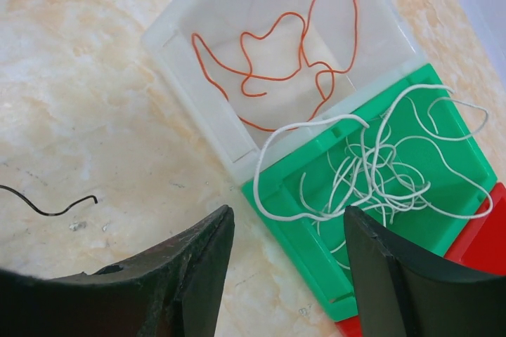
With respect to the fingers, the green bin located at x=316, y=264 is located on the right.
